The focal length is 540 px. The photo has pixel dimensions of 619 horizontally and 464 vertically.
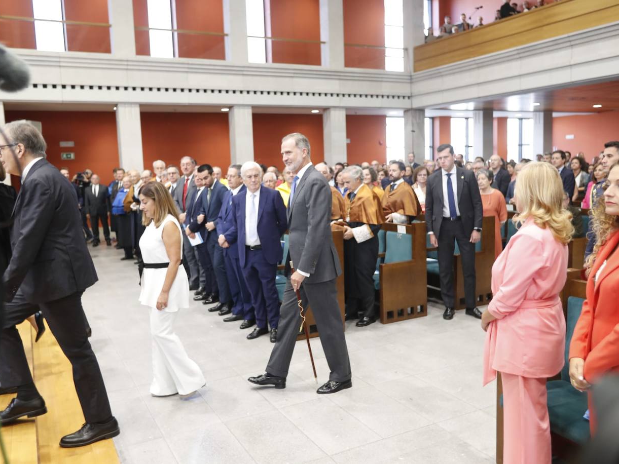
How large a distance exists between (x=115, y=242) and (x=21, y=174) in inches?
414

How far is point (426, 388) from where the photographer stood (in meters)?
3.84

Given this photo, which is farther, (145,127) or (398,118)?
(398,118)

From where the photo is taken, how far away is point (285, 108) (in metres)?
15.2

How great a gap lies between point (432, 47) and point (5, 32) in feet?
34.8

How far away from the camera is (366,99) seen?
51.4 feet

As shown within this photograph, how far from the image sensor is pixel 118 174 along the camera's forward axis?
11260 millimetres

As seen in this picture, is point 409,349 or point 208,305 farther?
point 208,305

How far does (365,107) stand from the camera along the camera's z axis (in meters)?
15.7

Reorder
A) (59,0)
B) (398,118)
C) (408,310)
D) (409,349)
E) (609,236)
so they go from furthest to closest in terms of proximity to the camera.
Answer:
(398,118)
(59,0)
(408,310)
(409,349)
(609,236)

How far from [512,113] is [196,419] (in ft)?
67.4

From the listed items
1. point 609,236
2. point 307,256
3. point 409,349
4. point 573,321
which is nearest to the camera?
point 609,236

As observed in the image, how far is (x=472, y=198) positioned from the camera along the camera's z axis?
5.47 m

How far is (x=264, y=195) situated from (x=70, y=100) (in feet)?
30.5

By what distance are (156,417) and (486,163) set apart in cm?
1308

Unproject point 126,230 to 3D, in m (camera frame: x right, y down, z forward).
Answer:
(-3.40, -0.03, 10.10)

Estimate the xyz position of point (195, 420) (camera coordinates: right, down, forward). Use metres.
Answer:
(-0.73, 1.21, 3.47)

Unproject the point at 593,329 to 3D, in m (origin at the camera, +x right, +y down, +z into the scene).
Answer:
(1.11, 0.38, 2.13)

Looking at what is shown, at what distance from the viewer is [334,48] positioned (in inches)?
593

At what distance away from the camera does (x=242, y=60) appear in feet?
46.1

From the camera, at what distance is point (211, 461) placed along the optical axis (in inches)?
117

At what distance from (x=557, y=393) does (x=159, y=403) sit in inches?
99.8

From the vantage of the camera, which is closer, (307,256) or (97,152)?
(307,256)
